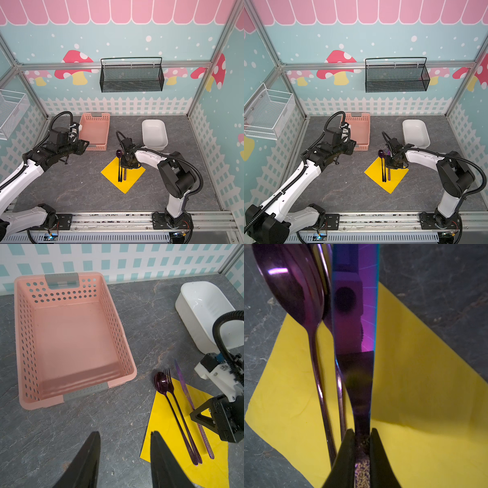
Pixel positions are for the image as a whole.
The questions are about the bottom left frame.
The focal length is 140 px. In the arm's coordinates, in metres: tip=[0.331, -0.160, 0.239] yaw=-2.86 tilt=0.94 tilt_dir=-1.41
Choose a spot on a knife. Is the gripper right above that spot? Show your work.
Knife: at (183, 385)
Spot straight below the gripper: (105, 436)
Offset right in the picture: about 0.207 m
Offset up in the picture: about 0.116 m
Picture right, in the arm's axes = (cos(yaw), sin(yaw)) = (cos(-2.86), sin(-2.86)) = (-0.961, -0.278)
Picture up, in the arm's axes = (-sin(yaw), cos(yaw)) = (0.278, -0.961)
Move = offset right * picture right + offset up * picture up = 0.207 * (-0.961, -0.278) + 0.116 * (0.278, -0.961) = (-0.167, -0.169) m
New position = tip + move = (0.331, -0.160) + (-0.167, -0.169) = (0.164, -0.329) m
Distance to move = sqrt((-0.167)^2 + (-0.169)^2) = 0.238 m
Lined up (within 0.02 m)? 0.238 >= 0.02, so no
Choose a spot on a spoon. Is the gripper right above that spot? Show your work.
Spoon: at (161, 381)
Spot straight below the gripper: (105, 436)
Offset right in the picture: about 0.133 m
Offset up in the picture: about 0.117 m
Picture right, in the arm's axes = (cos(yaw), sin(yaw)) = (cos(-2.86), sin(-2.86)) = (-0.961, -0.278)
Picture up, in the arm's axes = (-sin(yaw), cos(yaw)) = (0.278, -0.961)
Move = offset right * picture right + offset up * picture up = 0.133 * (-0.961, -0.278) + 0.117 * (0.278, -0.961) = (-0.095, -0.149) m
New position = tip + move = (0.331, -0.160) + (-0.095, -0.149) = (0.236, -0.309) m
Distance to move = sqrt((-0.095)^2 + (-0.149)^2) = 0.177 m
Lined up (within 0.02 m)? 0.177 >= 0.02, so no
